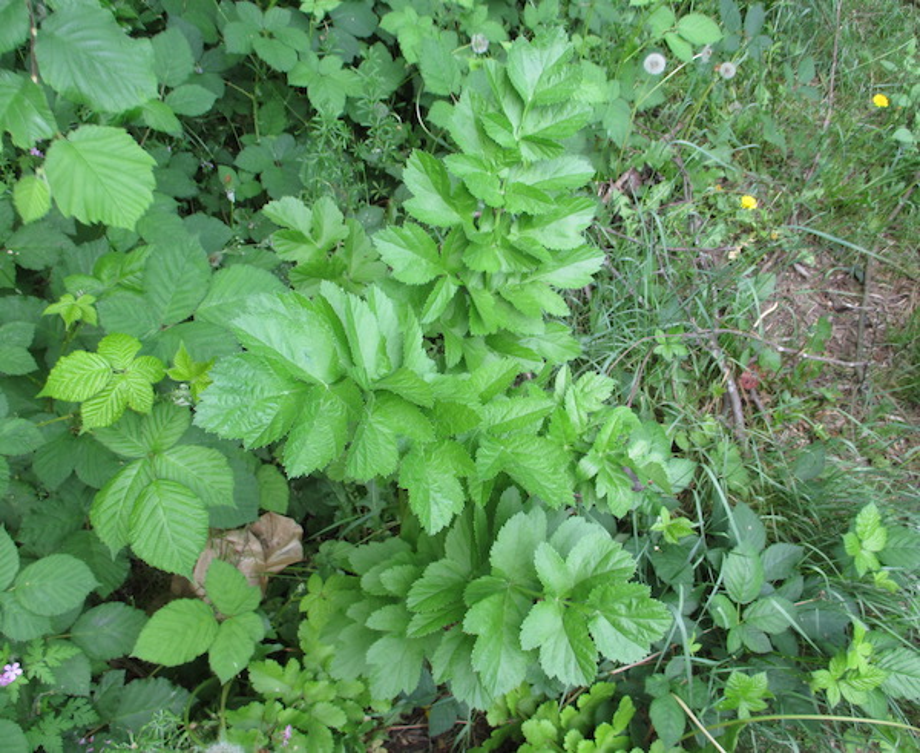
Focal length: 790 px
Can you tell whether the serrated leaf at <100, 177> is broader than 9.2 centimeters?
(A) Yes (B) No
(B) No
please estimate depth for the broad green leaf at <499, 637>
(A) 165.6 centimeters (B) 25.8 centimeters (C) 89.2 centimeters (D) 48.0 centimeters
(D) 48.0 centimeters
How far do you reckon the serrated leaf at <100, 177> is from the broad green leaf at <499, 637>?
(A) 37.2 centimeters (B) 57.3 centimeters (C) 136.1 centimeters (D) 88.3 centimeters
(A) 37.2 centimeters
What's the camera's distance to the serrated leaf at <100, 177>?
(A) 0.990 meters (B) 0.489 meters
(B) 0.489 meters
